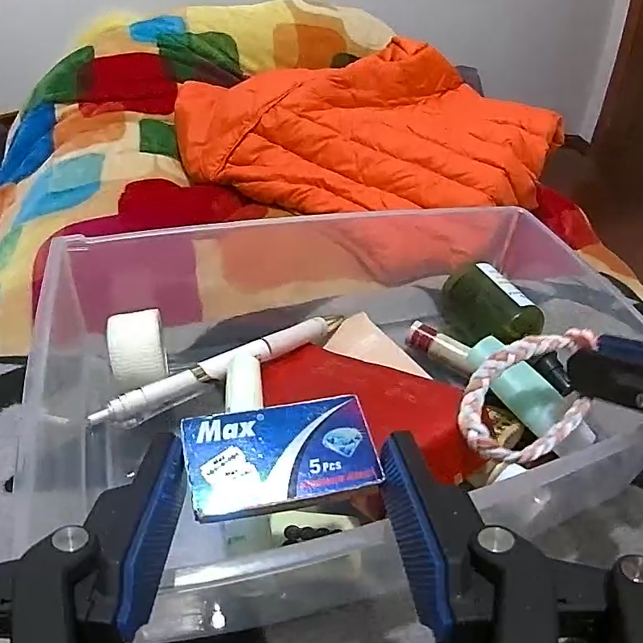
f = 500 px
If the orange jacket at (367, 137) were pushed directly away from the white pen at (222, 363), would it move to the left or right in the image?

Right.

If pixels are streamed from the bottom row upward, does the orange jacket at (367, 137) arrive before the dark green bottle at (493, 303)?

No.

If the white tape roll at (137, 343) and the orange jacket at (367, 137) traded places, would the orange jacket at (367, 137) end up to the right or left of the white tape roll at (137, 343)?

Left.

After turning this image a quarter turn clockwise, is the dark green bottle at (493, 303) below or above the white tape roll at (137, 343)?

Below.

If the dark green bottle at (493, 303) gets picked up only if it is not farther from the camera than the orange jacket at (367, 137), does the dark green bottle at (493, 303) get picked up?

Yes.

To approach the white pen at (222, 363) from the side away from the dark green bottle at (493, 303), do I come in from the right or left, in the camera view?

Left.

